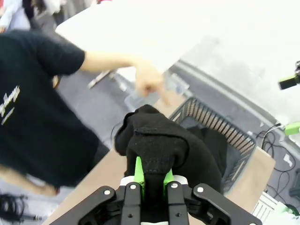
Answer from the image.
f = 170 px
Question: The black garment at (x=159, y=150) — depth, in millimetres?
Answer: 127 millimetres.

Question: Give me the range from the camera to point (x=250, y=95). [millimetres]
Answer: 1591 millimetres.

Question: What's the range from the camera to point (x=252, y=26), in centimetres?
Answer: 107.7 centimetres.

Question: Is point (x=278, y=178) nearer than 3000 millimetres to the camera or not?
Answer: Yes.

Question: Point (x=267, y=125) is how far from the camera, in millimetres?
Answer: 1552 millimetres.

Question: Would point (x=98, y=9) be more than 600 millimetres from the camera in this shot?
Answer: Yes.

